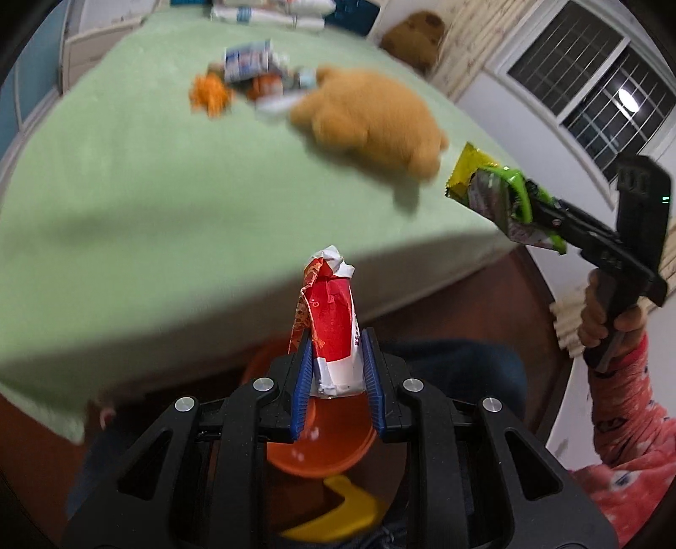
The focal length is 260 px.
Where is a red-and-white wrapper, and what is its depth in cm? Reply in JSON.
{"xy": [325, 309], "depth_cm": 11.9}
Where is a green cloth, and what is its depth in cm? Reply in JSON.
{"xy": [160, 233], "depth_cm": 15.8}
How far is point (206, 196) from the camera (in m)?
0.183
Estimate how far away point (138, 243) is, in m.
0.148
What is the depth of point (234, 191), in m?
0.197
